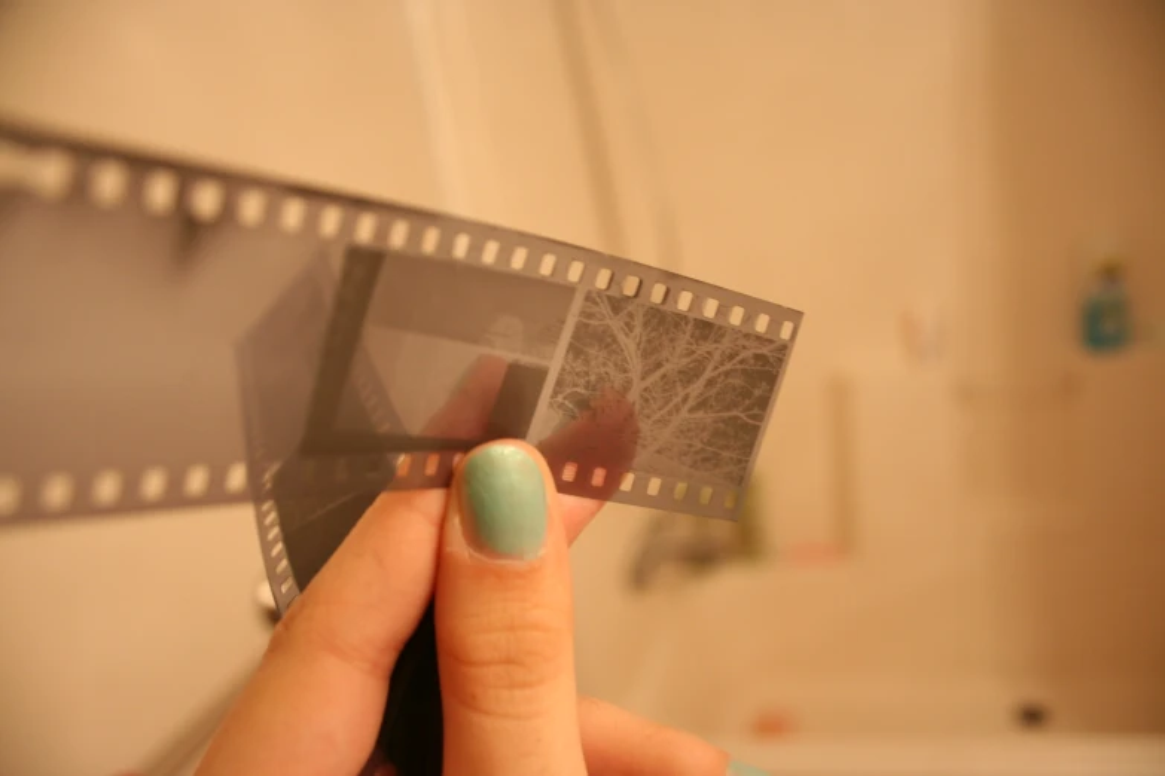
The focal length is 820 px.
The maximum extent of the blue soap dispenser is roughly 0.17 meters.
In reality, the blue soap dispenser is 0.08 meters wide.
